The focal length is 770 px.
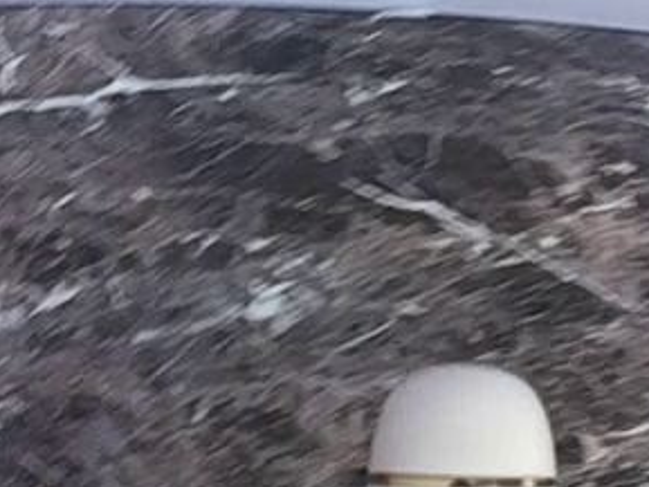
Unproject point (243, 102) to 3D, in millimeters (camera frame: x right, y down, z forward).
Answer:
(-46, -78, 424)

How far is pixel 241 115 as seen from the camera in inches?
16.37

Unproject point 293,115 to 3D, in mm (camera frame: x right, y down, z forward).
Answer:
(-18, -71, 426)

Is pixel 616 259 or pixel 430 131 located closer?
pixel 616 259

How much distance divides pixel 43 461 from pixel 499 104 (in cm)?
35.2

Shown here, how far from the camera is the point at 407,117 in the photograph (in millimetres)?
449

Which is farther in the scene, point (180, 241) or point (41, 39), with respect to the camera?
point (41, 39)

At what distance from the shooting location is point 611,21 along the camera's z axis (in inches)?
25.55

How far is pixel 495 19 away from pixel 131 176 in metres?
0.372

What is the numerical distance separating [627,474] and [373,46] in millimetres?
316

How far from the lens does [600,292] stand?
38.0 centimetres

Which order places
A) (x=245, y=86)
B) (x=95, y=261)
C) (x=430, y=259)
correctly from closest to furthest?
(x=95, y=261)
(x=430, y=259)
(x=245, y=86)

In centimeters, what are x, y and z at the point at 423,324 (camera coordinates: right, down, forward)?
(4.4, 3.6, 34.2)

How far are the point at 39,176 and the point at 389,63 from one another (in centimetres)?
23.7

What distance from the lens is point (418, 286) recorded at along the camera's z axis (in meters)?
0.357

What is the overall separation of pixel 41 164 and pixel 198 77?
0.371ft

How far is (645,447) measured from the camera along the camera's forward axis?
316 mm

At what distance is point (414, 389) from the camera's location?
8.9 centimetres

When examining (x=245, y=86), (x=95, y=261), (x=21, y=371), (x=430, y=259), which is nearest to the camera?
(x=21, y=371)

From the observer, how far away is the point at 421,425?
0.084m

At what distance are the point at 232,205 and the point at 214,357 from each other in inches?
3.47

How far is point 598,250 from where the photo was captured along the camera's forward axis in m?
0.403

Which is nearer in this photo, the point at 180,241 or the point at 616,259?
the point at 180,241
